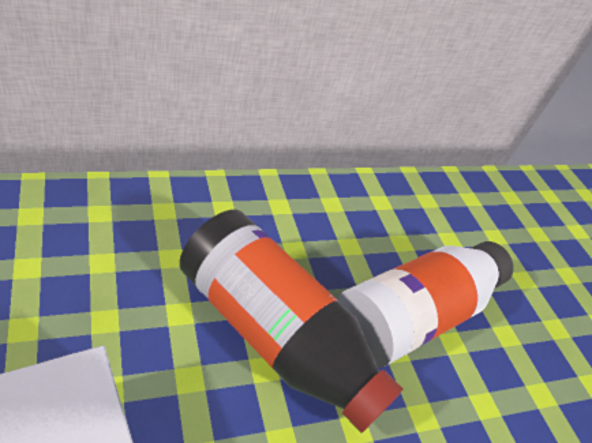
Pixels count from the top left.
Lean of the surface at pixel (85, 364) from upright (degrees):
90
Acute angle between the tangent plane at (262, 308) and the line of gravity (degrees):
43
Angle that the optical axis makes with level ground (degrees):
44
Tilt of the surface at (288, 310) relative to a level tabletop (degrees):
26
